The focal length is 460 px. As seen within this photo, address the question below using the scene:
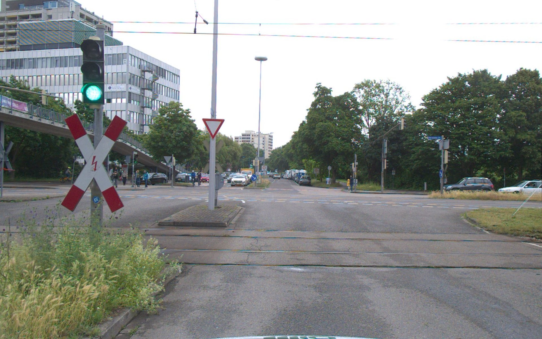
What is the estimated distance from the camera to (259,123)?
52.6 metres

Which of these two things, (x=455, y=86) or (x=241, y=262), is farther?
(x=455, y=86)

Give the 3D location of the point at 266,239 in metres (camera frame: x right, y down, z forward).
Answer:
(-0.22, 1.67, 10.90)

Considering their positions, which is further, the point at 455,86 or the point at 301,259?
the point at 455,86

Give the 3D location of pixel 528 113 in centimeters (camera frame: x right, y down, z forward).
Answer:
(2876, -580, 5186)

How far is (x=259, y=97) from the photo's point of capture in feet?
172

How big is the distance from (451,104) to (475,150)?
6.12 meters

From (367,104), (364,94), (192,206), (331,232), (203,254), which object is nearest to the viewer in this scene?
(203,254)

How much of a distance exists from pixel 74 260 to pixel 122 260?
0.53m

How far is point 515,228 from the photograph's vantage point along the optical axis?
1394cm

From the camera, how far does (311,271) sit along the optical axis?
7359 millimetres

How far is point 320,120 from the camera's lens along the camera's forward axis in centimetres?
6605

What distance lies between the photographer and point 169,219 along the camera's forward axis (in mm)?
13703

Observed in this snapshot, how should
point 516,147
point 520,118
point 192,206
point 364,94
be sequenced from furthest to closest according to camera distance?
point 364,94, point 516,147, point 520,118, point 192,206

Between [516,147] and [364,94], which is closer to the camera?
[516,147]

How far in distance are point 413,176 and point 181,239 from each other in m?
53.8

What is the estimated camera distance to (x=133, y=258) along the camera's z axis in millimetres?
5843

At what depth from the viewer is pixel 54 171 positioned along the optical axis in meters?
62.2

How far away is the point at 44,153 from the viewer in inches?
2258

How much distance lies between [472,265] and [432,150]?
47.8 m

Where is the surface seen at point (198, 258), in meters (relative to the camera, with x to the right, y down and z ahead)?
(-1.42, 1.60, 8.34)

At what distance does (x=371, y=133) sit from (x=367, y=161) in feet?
28.5

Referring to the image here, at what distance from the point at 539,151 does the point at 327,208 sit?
4223 cm
